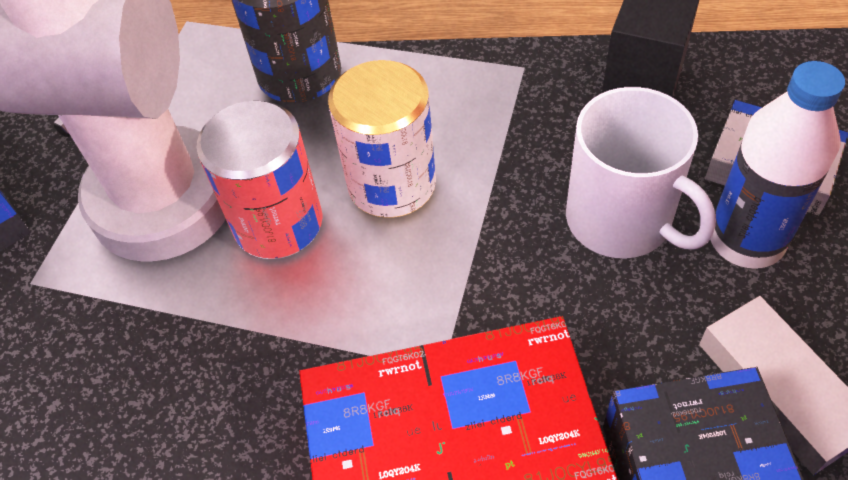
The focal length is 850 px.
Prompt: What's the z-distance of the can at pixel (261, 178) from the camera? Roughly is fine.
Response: 0.59 meters from the camera.

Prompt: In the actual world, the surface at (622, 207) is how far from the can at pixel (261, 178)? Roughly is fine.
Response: Best guess: 0.26 meters.

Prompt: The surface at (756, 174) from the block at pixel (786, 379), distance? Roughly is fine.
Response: Close to 0.14 meters.

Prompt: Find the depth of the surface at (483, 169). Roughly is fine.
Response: Around 0.71 meters.

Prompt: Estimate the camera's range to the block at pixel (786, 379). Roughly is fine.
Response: I'd say 0.56 meters.

